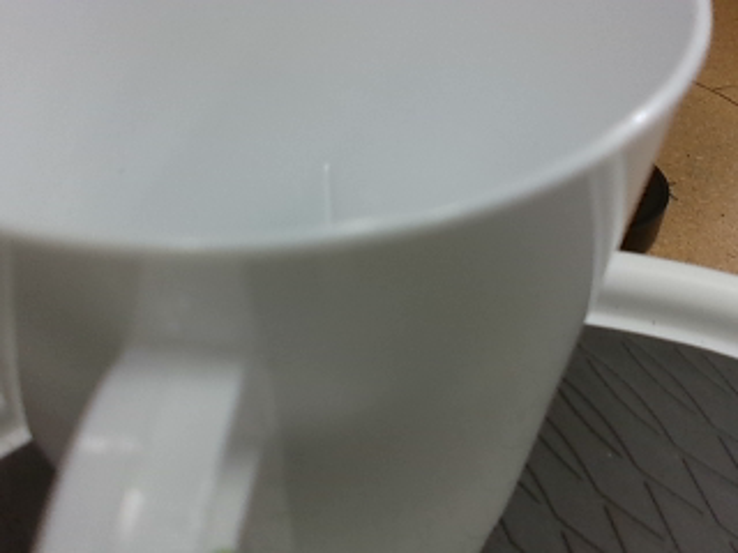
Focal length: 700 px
Of the spot at (x=690, y=194) and the spot at (x=630, y=273), the shallower in depth is the spot at (x=630, y=273).
